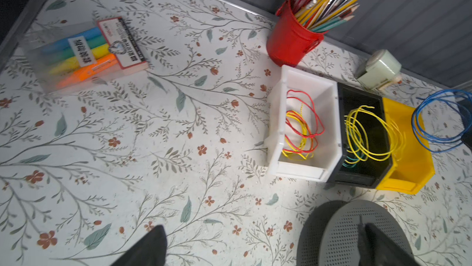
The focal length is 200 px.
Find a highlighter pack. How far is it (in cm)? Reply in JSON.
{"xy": [82, 55], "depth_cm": 30.2}
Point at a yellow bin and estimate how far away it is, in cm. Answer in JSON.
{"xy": [412, 171], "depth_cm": 45.3}
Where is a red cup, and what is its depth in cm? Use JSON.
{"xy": [291, 42], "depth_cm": 39.3}
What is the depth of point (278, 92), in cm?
36.2
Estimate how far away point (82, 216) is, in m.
0.260
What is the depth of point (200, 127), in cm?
35.1
